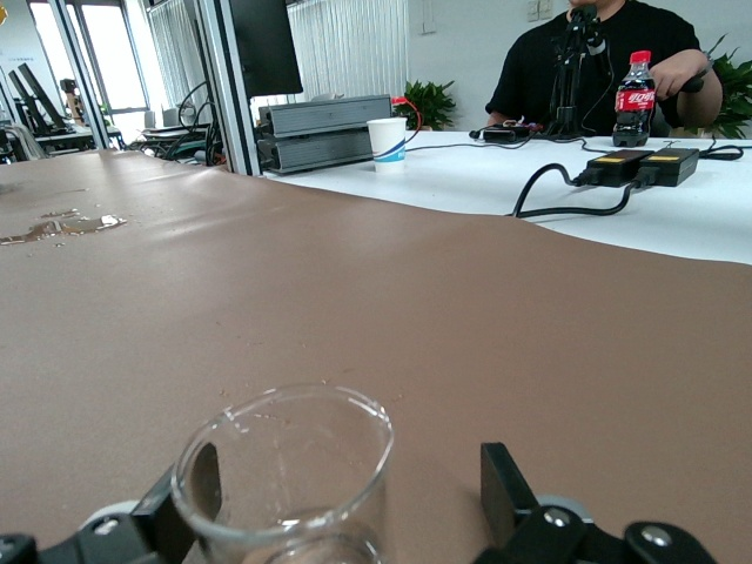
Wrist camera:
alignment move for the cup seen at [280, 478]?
0.026 m to the left, 0.013 m down

